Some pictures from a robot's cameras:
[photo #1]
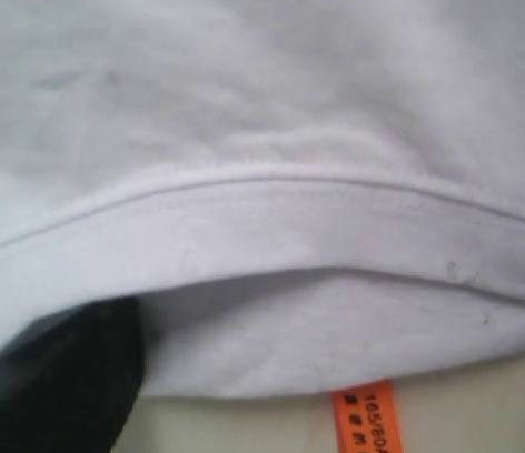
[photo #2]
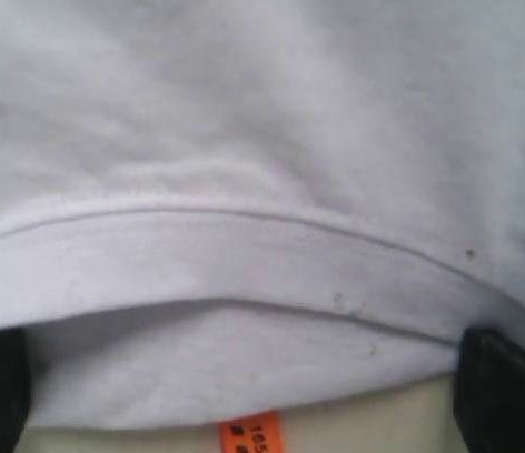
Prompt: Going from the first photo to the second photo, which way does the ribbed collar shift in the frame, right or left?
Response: left

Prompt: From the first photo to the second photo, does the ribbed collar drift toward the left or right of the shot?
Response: left

